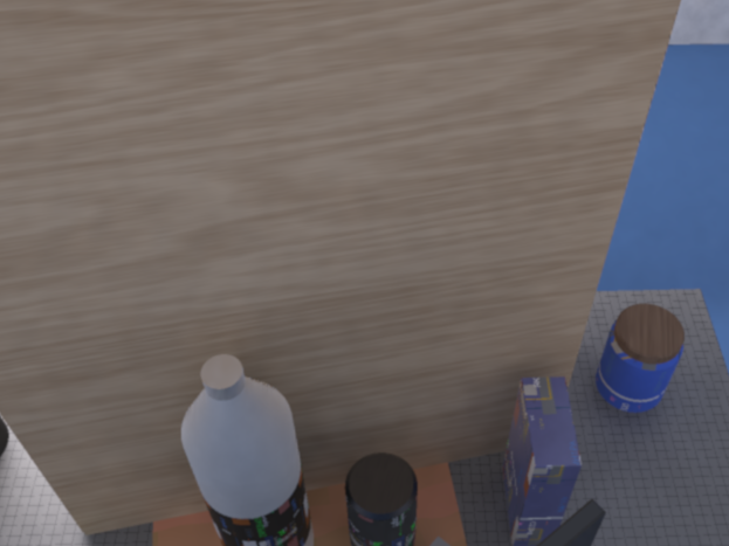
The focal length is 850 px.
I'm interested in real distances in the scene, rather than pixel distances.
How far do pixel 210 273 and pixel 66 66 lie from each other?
19.0 cm

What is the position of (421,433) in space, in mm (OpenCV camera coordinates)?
(57, 161, 849)

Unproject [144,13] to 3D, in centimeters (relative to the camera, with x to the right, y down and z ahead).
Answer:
(-11.4, -13.5, 44.7)

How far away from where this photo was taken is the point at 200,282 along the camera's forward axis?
2.014 feet

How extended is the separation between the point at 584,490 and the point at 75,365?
1.735ft

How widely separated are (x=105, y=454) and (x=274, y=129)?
1.274ft

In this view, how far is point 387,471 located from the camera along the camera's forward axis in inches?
30.40

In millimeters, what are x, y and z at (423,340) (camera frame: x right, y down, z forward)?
(50, 58, 725)

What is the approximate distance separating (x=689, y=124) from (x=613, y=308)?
4.339 feet

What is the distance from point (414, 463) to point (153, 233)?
1.455 feet

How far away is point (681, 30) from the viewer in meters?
2.348

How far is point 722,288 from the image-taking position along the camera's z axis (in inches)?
71.66

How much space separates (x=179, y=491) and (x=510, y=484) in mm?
328

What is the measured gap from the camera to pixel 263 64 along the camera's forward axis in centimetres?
48.4

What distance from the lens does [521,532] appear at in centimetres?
81.7

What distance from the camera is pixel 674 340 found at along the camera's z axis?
0.868m

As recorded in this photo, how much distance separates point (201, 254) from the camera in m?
0.592

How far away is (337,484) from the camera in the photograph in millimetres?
897
